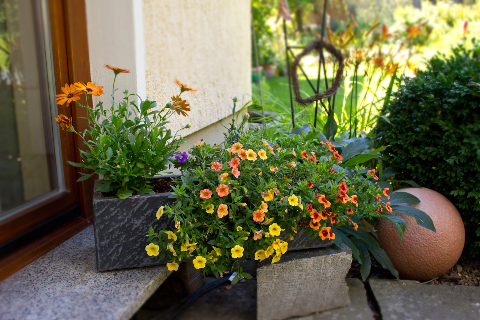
the green leaf at x=416, y=215 depth (from camera): 1.27 meters
depth reading for the terracotta sphere ornament at x=424, y=241: 1.29 meters
camera range to the twig ring ornament at x=335, y=81: 1.57 meters
nearer to lens (pixel x=417, y=149 / pixel x=39, y=110): pixel x=39, y=110
the terracotta sphere ornament at x=424, y=241 to the green leaf at x=416, y=215 straight line: 0.09 meters
depth reading for pixel x=17, y=35: 1.09 meters
pixel x=253, y=186 to the twig ring ornament at x=335, y=81 dist: 0.70 meters
Euclidean pixel x=39, y=110–pixel x=417, y=149: 1.24 meters
